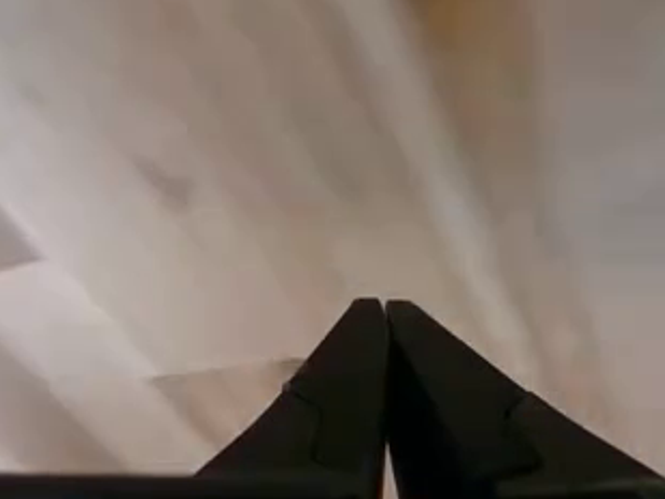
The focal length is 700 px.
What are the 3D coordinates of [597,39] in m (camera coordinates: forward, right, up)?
(0.089, 0.034, 0.027)

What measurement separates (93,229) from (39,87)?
31mm

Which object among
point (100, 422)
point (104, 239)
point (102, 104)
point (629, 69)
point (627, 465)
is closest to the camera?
point (627, 465)

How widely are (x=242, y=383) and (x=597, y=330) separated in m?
0.076

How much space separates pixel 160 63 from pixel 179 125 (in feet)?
0.037

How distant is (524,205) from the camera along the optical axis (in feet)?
0.359

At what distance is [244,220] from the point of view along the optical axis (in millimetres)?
123

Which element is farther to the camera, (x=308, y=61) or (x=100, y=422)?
(x=100, y=422)

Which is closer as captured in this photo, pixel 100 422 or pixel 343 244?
pixel 343 244

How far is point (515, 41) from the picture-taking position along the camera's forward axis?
0.300ft

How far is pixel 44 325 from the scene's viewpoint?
6.17 inches

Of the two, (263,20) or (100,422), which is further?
(100,422)

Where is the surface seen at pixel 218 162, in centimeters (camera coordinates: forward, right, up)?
(11.5, -1.9, 1.5)

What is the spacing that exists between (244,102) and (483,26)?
0.037m

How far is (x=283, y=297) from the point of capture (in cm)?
13.5

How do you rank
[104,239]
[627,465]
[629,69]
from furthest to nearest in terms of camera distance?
[104,239], [629,69], [627,465]

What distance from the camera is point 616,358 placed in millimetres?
129

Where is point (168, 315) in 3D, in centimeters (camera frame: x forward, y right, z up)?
(14.6, -3.4, -1.4)

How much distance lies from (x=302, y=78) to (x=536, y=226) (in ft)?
0.145

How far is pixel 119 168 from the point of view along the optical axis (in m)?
0.120

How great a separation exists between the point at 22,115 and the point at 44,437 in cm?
11.1

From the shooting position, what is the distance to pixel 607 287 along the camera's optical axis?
118 millimetres

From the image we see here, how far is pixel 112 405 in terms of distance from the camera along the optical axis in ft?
0.571
